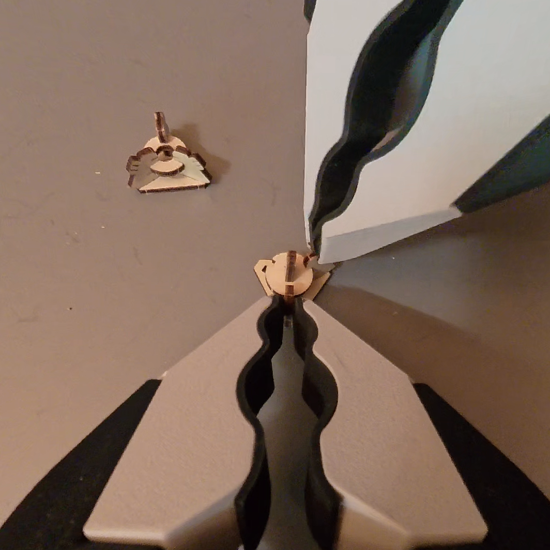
| measured depth of the point at x=205, y=390 | 9.0 centimeters. |
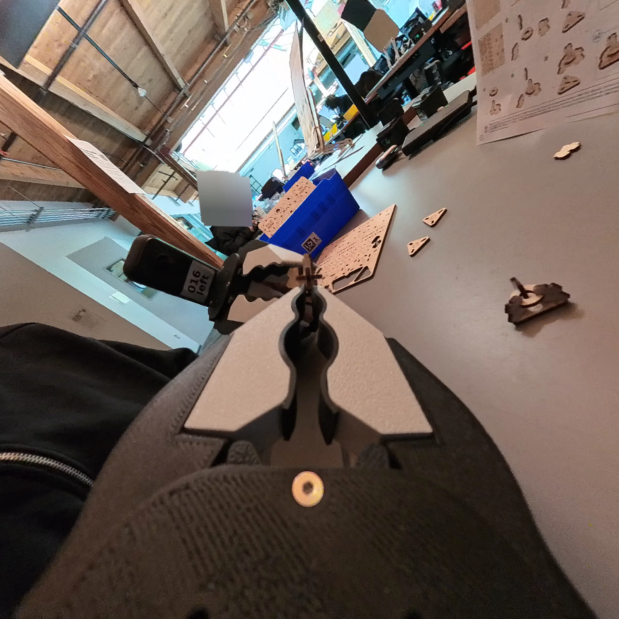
| measured depth of the point at x=313, y=138 | 121.2 centimeters. |
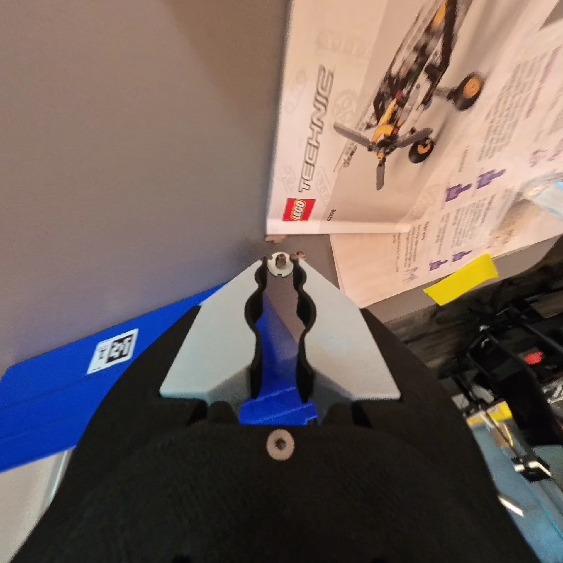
| measured depth of the point at x=247, y=68 | 11.2 centimeters. |
